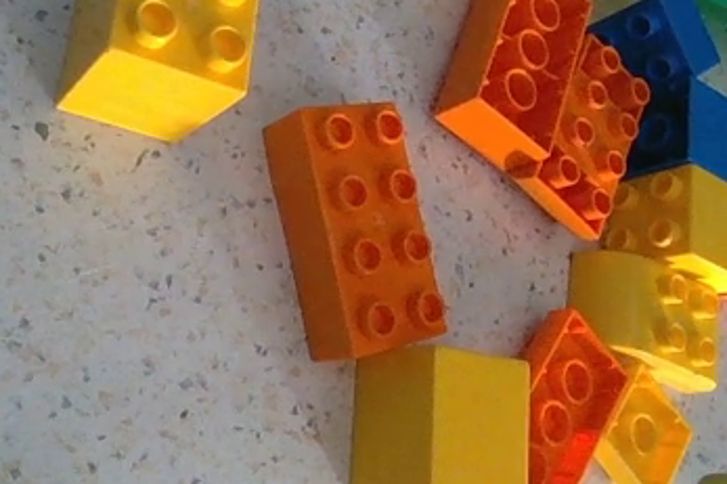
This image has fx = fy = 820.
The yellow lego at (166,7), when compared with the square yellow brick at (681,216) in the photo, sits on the left.
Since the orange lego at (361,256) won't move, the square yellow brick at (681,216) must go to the left in the image to meet it.
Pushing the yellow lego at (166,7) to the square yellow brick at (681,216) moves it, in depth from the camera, farther
